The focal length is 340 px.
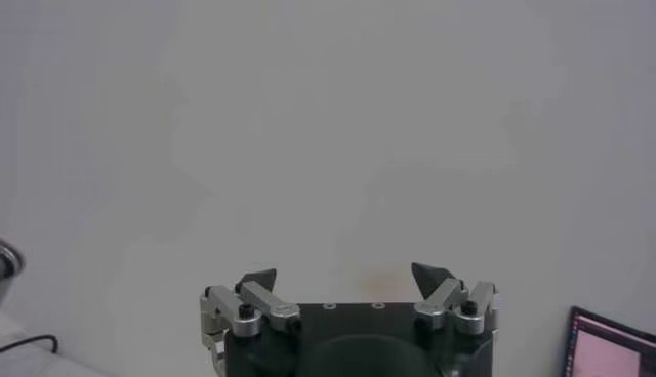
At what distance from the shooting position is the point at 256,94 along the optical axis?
23.98 inches

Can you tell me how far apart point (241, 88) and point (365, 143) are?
246mm

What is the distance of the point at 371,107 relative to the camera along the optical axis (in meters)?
0.605

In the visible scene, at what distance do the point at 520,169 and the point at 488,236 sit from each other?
0.433 feet

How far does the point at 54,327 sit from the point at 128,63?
499mm

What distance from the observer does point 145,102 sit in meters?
0.621

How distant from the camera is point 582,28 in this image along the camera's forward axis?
59.9 cm

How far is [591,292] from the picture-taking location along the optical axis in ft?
1.949

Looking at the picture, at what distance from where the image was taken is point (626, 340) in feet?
1.908

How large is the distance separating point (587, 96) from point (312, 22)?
1.685 ft

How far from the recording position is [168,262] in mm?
610

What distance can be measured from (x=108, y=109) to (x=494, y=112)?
0.710 m

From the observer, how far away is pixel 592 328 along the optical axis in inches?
23.05

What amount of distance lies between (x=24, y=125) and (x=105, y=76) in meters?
0.190

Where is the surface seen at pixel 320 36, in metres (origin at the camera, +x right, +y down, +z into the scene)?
(-0.019, -0.285, 0.606)

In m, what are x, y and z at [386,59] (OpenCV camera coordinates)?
(0.101, -0.242, 0.605)

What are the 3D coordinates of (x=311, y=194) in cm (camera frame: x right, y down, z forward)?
(-3.5, -0.1, 60.4)

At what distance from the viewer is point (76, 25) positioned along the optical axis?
0.642m
